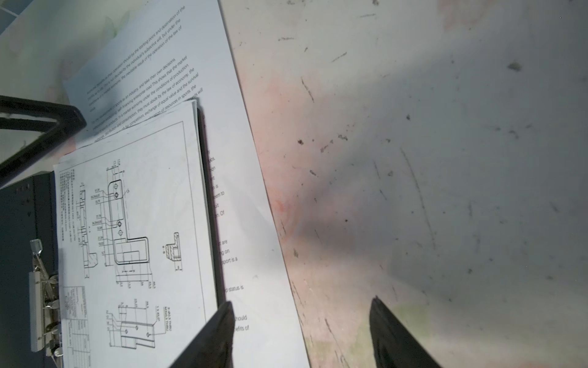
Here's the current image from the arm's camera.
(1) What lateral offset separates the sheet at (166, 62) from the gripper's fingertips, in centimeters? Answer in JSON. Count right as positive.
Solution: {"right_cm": -11.0}
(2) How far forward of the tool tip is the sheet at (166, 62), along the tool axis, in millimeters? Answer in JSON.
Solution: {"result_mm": 143}
